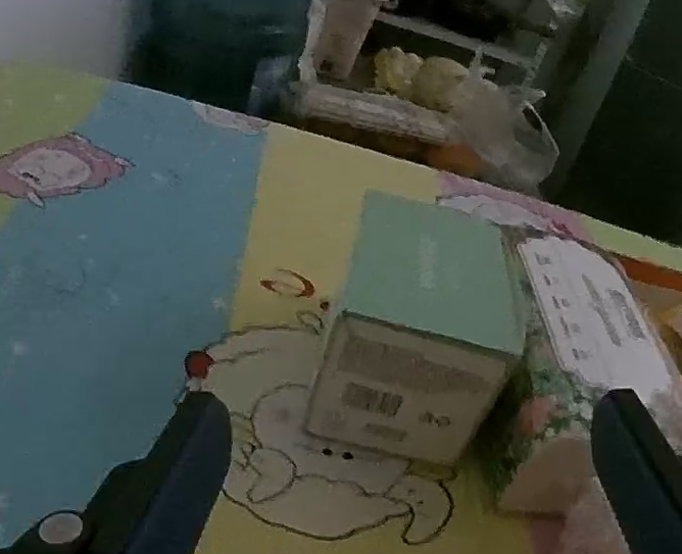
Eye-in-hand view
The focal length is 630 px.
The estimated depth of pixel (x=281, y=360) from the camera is 10.6 in.
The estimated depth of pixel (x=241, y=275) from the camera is 12.2 in.
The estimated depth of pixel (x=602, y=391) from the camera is 8.5 in.
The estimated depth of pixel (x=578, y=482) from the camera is 8.4 in.
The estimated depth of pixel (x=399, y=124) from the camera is 39.2 in.
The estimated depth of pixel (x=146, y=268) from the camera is 11.5 in.
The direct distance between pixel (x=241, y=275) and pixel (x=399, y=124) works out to 29.3 in.
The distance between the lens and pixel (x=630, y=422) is 3.7 in.
